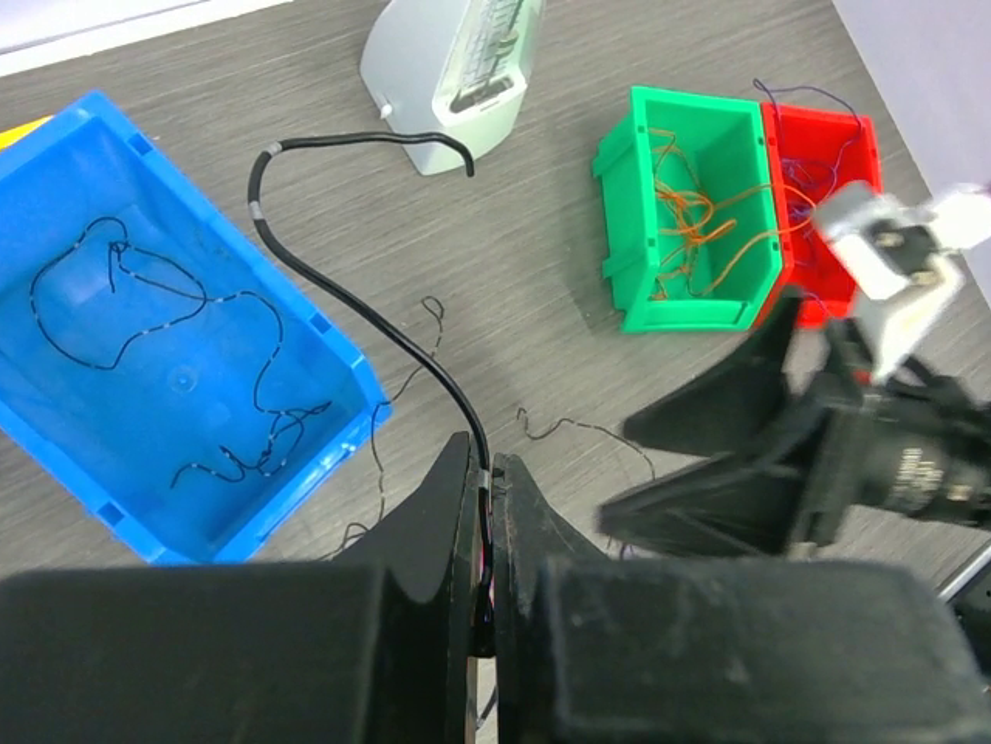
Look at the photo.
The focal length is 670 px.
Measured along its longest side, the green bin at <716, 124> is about 19 cm.
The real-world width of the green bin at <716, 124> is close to 13 cm.
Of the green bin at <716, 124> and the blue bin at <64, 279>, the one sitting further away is the green bin.
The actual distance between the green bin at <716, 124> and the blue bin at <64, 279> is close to 50 cm.
